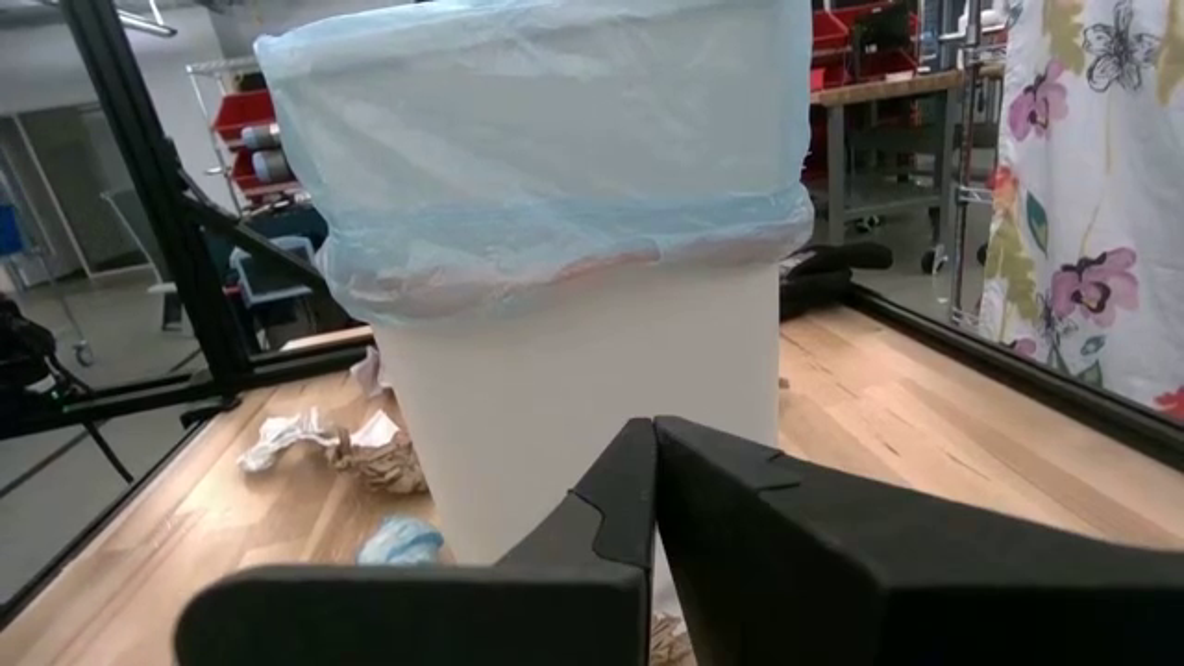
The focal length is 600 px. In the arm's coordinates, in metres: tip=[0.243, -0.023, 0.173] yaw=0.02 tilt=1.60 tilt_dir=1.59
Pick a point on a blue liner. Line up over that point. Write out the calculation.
Blue liner: pixel (539, 169)
Spot straight below the gripper: below the image
Gap right in the image ≈ -0.024 m
Gap up in the image ≈ 0.136 m
Image right, in the arm's axes = (cos(yaw), sin(yaw)) = (cos(0.02), sin(0.02)) = (1.000, 0.020)
Image up, in the arm's axes = (-sin(yaw), cos(yaw)) = (-0.020, 1.000)
Move = gap right * image right + gap up * image up = -0.024 * (1.000, 0.020) + 0.136 * (-0.020, 1.000) = (-0.027, 0.136) m
Target = tip + move = (0.243, -0.023) + (-0.027, 0.136) = (0.216, 0.113) m
Length of the move = sqrt((-0.027)^2 + 0.136^2) = 0.139 m
Lined up before the move (within 0.02 m)? 0.139 >= 0.02, so no
